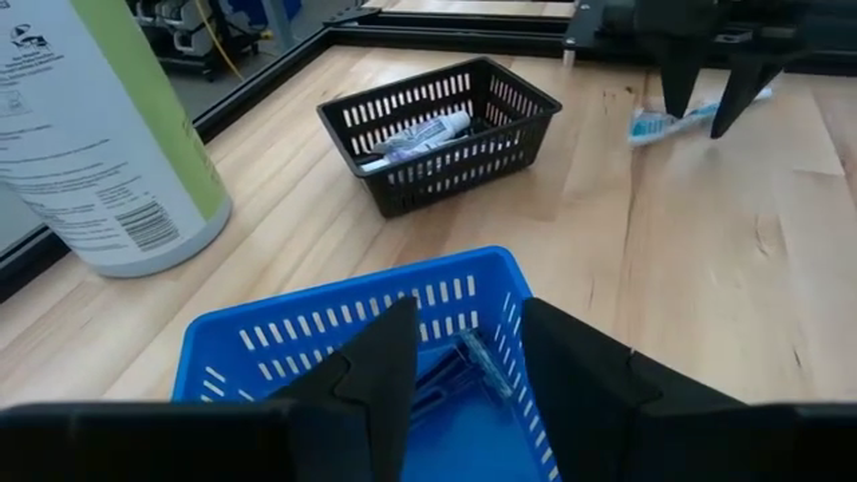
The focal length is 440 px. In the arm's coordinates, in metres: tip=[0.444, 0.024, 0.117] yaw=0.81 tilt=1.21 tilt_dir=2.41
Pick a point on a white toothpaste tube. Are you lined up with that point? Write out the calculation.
White toothpaste tube: at (656, 126)
Going straight down, the gripper lands: below the image
Offset right in the image: about 0.170 m
Offset up in the image: about 0.267 m
Image right, in the arm's axes = (cos(yaw), sin(yaw)) = (cos(0.81), sin(0.81)) = (0.689, 0.724)
Image up, in the arm's axes = (-sin(yaw), cos(yaw)) = (-0.724, 0.689)
Move = offset right * image right + offset up * image up = 0.170 * (0.689, 0.724) + 0.267 * (-0.724, 0.689) = (-0.076, 0.307) m
Goal = tip + move = (0.444, 0.024) + (-0.076, 0.307) = (0.368, 0.331) m
Distance to move = sqrt((-0.076)^2 + 0.307^2) = 0.316 m
Lined up (within 0.02 m)? 0.316 >= 0.02, so no
